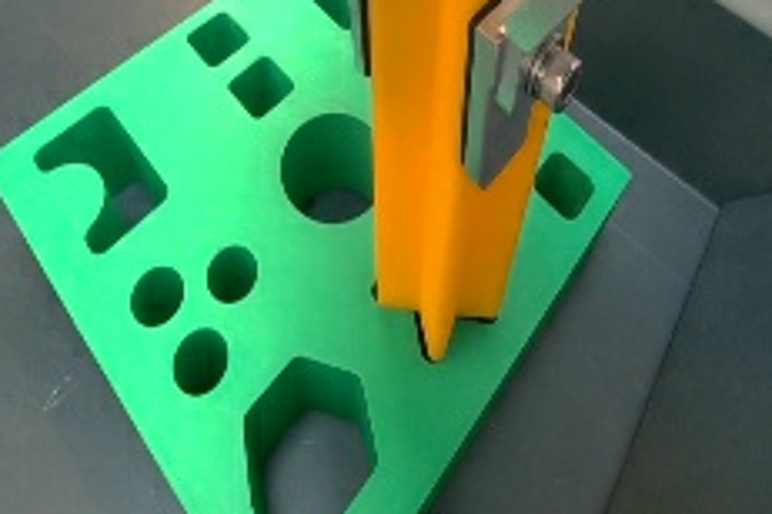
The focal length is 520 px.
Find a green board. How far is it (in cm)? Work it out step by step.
Pixel: (178, 208)
Opposite edges: (181, 27), (467, 435)
Size in the image = sqrt((467 - 181)^2 + (435 - 27)^2) = 498 px
Real size: about 22.3 cm
Depth = focal length * real size / size in the image = 520 * 22.3 / 498 = 23.3 cm
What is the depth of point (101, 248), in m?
0.243
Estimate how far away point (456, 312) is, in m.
0.211
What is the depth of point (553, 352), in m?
0.278
